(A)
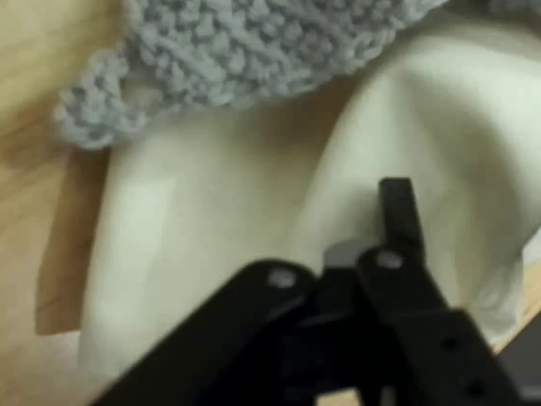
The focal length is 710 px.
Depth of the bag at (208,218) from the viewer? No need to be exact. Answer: 0.20 meters
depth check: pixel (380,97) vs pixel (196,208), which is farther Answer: Pixel (196,208)
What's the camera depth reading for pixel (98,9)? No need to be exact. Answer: 0.18 meters
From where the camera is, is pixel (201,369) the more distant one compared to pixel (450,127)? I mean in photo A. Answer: No
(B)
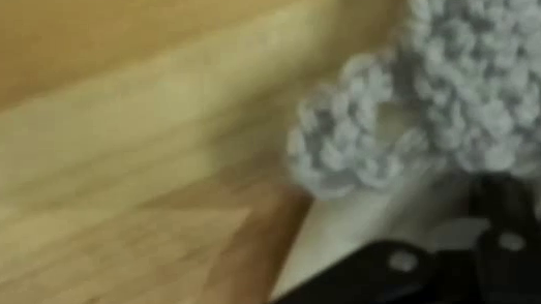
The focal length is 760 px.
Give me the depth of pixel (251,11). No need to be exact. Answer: 0.13 meters
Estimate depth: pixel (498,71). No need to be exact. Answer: 0.13 meters
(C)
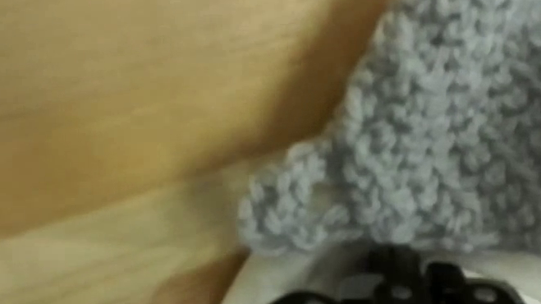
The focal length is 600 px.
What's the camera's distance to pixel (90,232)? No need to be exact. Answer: 0.13 meters
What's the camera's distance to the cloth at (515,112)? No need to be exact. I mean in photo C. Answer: 0.14 meters
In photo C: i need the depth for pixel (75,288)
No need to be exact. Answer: 0.14 meters
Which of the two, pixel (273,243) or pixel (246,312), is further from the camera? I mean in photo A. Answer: Pixel (273,243)
